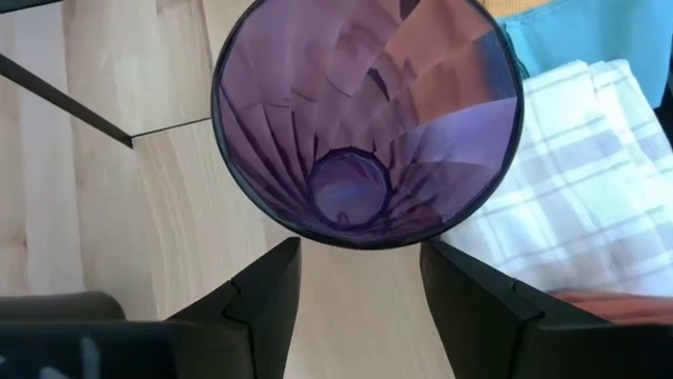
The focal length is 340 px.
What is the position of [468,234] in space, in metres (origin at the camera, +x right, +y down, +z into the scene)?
(0.102, 0.032, 0.253)

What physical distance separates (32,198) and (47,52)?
14.4 cm

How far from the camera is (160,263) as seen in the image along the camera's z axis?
0.802 ft

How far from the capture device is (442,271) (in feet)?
0.295

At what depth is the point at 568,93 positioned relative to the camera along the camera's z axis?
0.857ft

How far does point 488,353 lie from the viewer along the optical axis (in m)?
0.070

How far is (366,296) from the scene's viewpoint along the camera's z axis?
0.787 feet

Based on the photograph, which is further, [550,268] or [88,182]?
[88,182]

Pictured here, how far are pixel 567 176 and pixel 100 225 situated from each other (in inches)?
15.19

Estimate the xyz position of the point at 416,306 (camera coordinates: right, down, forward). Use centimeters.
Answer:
(5.9, 8.1, 23.8)

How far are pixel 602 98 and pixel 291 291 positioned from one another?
0.978 feet

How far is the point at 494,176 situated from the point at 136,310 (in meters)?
0.297

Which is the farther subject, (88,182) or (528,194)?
(88,182)

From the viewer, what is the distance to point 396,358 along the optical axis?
0.761 feet

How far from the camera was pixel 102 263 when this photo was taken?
0.285m

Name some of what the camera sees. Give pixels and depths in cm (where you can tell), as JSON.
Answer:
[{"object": "checked towel", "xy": [589, 180], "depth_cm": 25.6}, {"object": "purple ribbed cup", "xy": [362, 116]}]

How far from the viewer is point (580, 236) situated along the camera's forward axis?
0.251 metres
